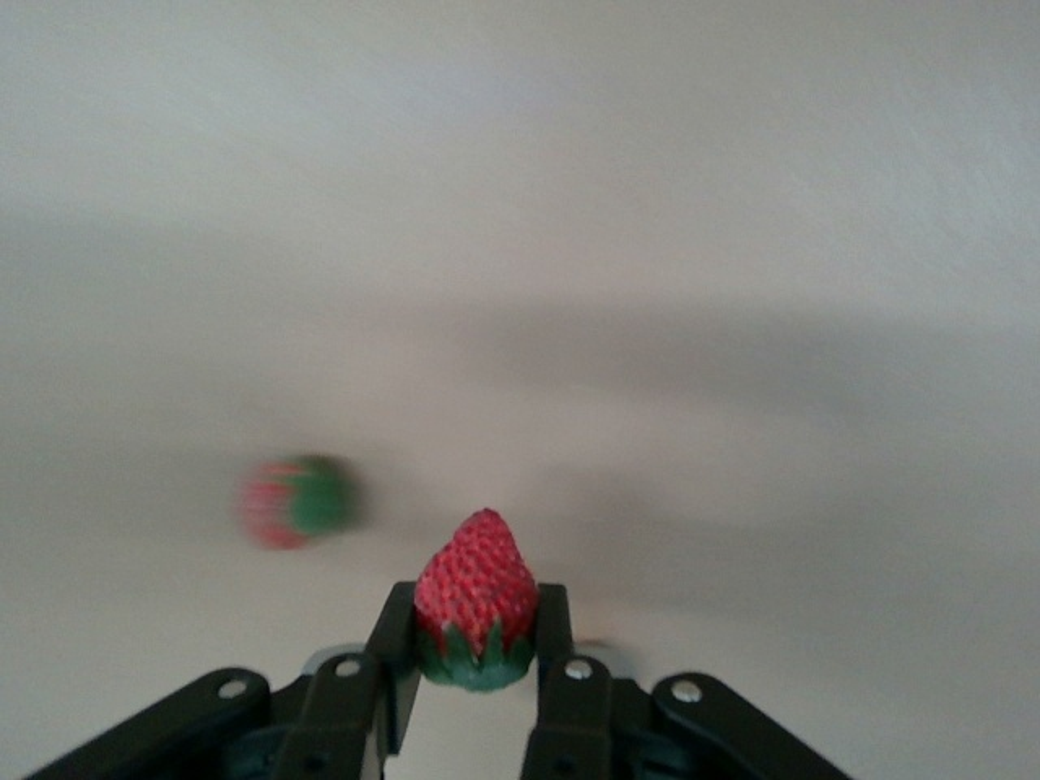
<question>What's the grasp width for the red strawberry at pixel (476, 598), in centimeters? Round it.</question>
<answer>3 centimeters</answer>
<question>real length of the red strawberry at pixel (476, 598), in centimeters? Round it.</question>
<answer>4 centimeters</answer>
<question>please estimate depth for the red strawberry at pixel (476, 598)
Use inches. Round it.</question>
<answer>6 inches</answer>
